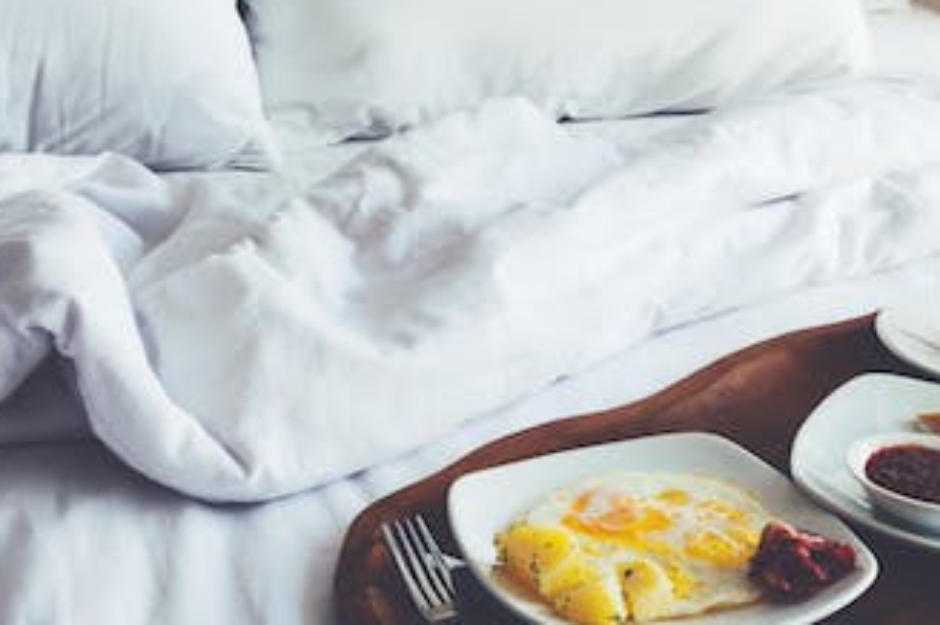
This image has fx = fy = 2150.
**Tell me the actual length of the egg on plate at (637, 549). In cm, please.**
About 12.9 centimeters

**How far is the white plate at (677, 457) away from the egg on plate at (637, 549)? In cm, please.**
About 10.8 centimeters

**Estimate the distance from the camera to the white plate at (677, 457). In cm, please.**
About 115.9 centimeters

